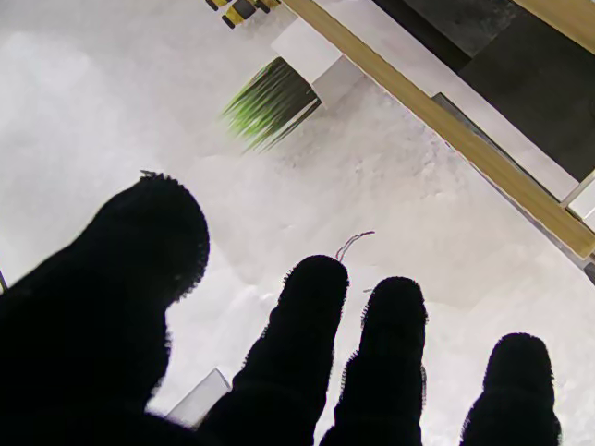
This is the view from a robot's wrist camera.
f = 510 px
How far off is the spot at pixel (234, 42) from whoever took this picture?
68.2 cm
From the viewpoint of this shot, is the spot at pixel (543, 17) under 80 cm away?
Yes
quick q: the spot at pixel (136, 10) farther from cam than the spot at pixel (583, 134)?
Yes
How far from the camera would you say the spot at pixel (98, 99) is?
78.3 cm
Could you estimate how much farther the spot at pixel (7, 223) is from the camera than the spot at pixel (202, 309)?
19.1 cm
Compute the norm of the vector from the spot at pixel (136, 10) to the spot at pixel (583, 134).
64.9 cm
